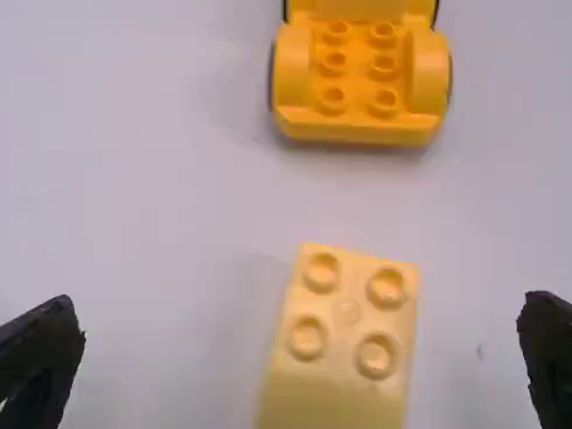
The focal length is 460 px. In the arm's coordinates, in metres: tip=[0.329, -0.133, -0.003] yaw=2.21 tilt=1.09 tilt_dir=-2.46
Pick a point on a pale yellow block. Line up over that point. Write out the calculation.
Pale yellow block: at (339, 383)
Spot straight below the gripper: (305, 331)
Gap right in the picture: about 0.007 m
Gap up in the picture: about -0.011 m
Picture right, in the arm's axes = (cos(yaw), sin(yaw)) = (cos(2.21), sin(2.21)) = (-0.597, 0.803)
Picture up, in the arm's axes = (-sin(yaw), cos(yaw)) = (-0.803, -0.597)
Move = gap right * picture right + gap up * picture up = 0.007 * (-0.597, 0.803) + (-0.011) * (-0.803, -0.597) = (0.005, 0.012) m
New position = tip + move = (0.329, -0.133) + (0.005, 0.012) = (0.334, -0.121) m
Distance to move = sqrt(0.005^2 + 0.012^2) = 0.013 m
Lined up before moving (within 0.02 m)? 0.013 < 0.02, so yes
